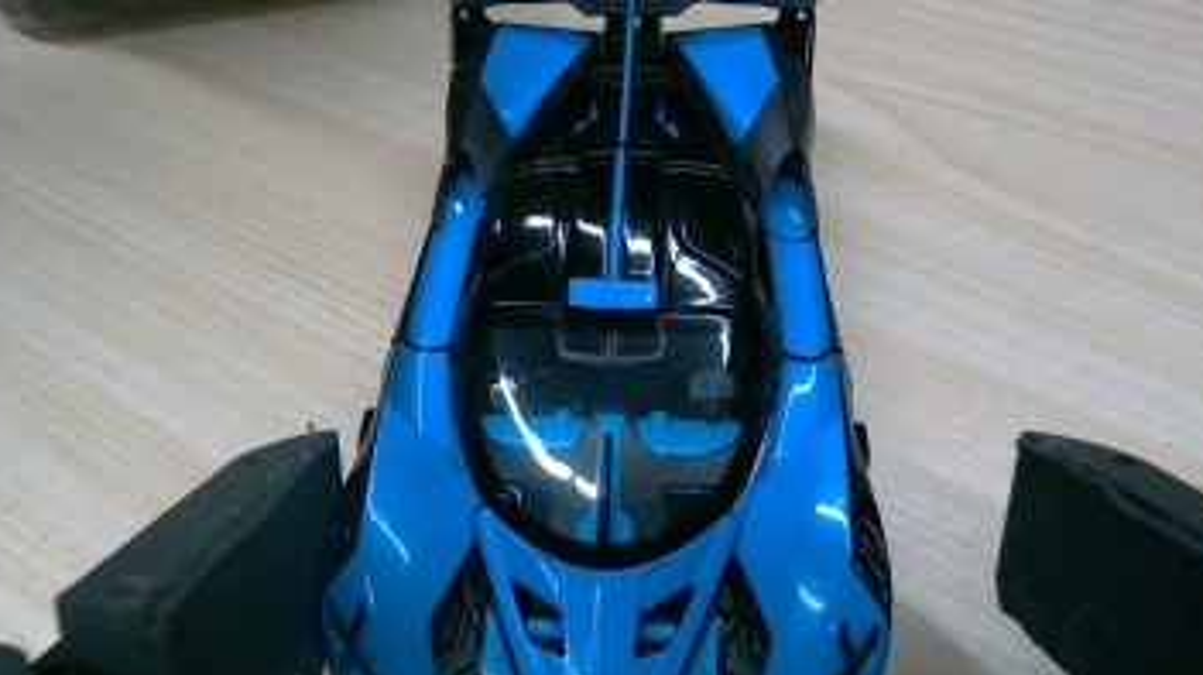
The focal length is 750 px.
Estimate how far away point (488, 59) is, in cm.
13.5
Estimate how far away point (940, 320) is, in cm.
13.7
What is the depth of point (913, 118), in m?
0.170
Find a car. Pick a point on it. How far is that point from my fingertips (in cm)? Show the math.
Where the fingertips would meet: pixel (667, 454), depth ≈ 11.2 cm
Car: pixel (608, 601), depth ≈ 8.6 cm
Ahead = object depth - fingertip depth = 8.6 - 11.2 = -2.6 cm
Right of the fingertips ≈ -0.9 cm
Down from the fingertips ≈ 1.5 cm
Straight-line distance = √(ahead² + right² + down²) = √((-2.6)² + (-0.9)² + 1.5²) = 3.1 cm
